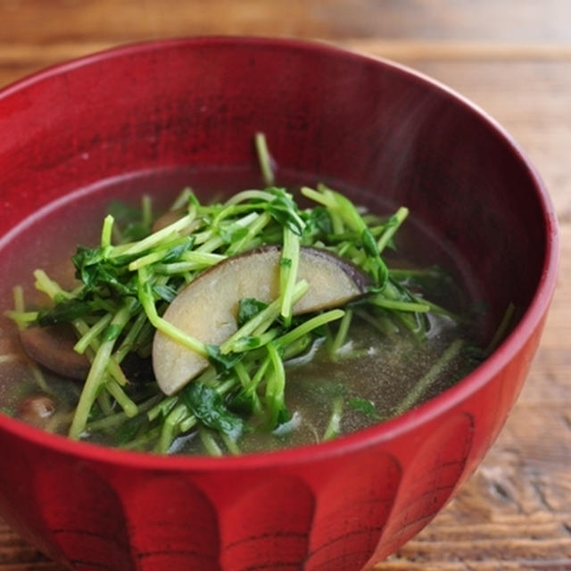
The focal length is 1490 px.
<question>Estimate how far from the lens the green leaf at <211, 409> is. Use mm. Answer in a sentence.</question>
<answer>The picture puts the green leaf at <211, 409> at a depth of 304 millimeters.</answer>
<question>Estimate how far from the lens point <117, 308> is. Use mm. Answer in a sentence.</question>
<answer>The picture puts point <117, 308> at a depth of 316 millimeters.</answer>
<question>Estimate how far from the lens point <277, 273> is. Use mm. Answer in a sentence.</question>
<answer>The picture puts point <277, 273> at a depth of 318 millimeters.</answer>
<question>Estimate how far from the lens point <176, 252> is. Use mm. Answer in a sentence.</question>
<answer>The picture puts point <176, 252> at a depth of 319 millimeters.</answer>
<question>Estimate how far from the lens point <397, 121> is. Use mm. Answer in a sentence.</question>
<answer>The picture puts point <397, 121> at a depth of 373 millimeters.</answer>
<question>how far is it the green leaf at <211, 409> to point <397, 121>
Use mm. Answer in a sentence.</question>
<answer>distance from the green leaf at <211, 409> to point <397, 121> is roughly 105 millimeters</answer>
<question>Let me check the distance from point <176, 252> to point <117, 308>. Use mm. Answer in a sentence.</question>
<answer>A string stretched from point <176, 252> to point <117, 308> would measure 17 millimeters.</answer>
